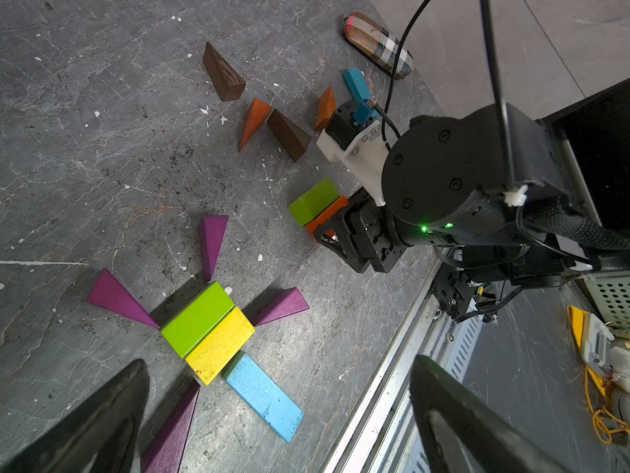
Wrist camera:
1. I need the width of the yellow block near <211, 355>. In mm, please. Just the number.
29
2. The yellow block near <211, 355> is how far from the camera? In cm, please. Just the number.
22.7
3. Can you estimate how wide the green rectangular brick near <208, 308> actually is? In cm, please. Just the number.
2.9
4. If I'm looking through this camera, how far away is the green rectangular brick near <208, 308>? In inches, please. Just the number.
9.3
